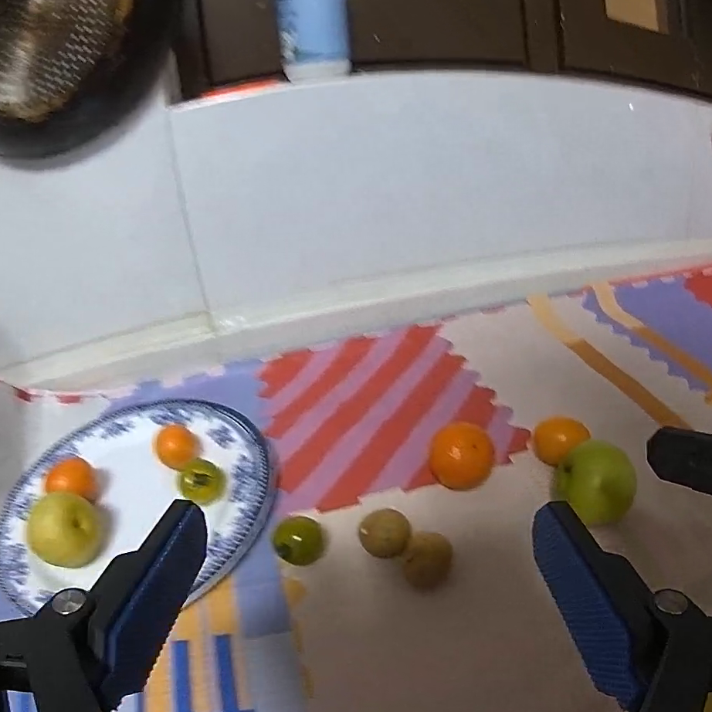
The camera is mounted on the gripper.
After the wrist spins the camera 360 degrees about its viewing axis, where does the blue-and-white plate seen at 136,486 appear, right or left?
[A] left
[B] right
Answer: [A]
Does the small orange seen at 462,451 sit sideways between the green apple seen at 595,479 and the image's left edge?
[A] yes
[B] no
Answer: [A]
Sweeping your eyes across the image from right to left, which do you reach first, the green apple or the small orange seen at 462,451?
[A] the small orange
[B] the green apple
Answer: [B]
